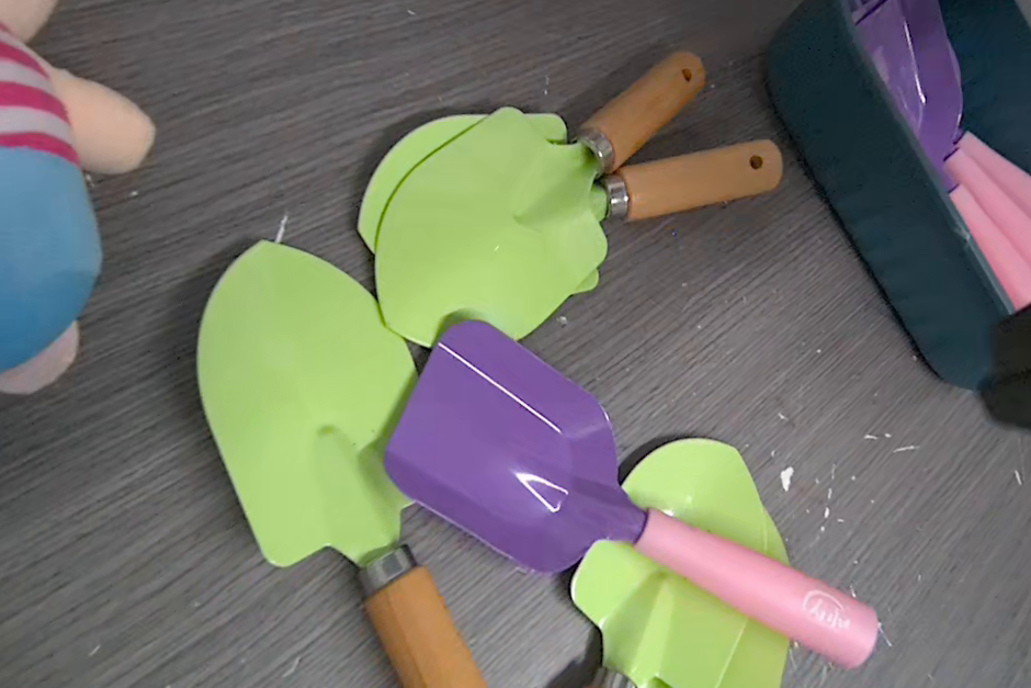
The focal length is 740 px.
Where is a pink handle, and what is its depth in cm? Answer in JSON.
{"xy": [765, 588], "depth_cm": 28.0}
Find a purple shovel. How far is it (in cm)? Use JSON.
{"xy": [501, 446], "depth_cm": 26.6}
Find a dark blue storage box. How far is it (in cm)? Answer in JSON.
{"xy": [867, 162], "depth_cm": 35.7}
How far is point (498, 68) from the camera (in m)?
0.31
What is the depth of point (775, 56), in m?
0.37
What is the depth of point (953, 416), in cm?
40.9
